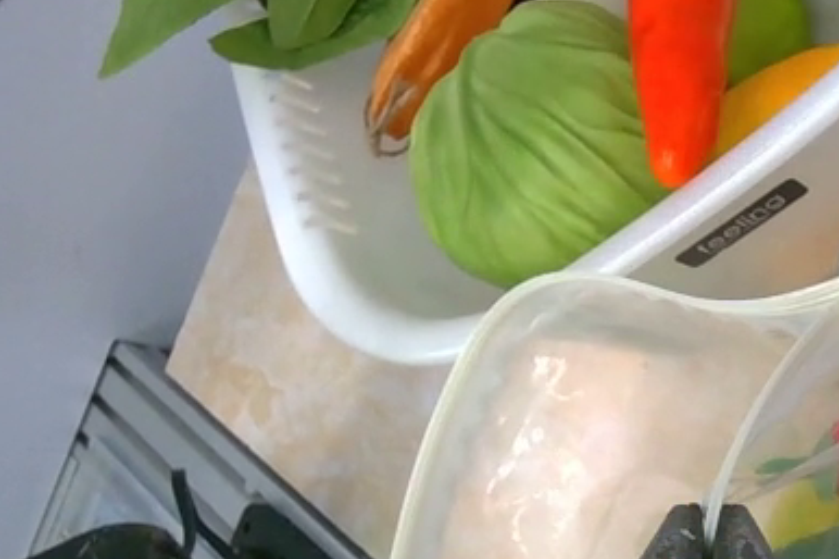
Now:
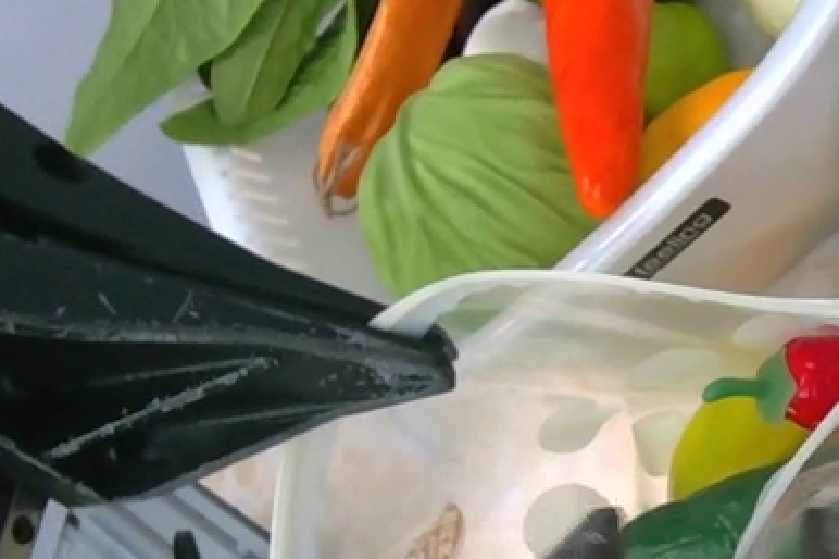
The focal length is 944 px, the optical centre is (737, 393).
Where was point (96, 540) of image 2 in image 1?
[102, 461]
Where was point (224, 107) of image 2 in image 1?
[279, 29]
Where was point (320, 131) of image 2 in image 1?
[377, 65]
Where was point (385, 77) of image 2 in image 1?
[452, 14]
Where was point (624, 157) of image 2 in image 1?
[702, 126]
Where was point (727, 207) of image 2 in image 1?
[803, 190]
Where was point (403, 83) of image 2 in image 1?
[470, 22]
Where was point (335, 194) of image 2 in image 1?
[386, 133]
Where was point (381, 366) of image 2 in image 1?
moved
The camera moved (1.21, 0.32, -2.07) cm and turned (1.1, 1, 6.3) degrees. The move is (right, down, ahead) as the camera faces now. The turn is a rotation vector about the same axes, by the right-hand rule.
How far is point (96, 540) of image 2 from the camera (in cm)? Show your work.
Same point in image 1: (102, 461)
Lens distortion: too large to triangulate
Depth by eye ≈ 65.5 cm
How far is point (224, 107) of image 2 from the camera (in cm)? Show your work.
Same point in image 1: (279, 29)
Lens distortion: small
With the camera's turn undone = (279, 29) rotated by (-1.1, -1, -6.3) degrees = (225, 100)
Shift in y = 100 - 107 = -7 px, too small to triangulate
Depth by eye ≈ 37.4 cm
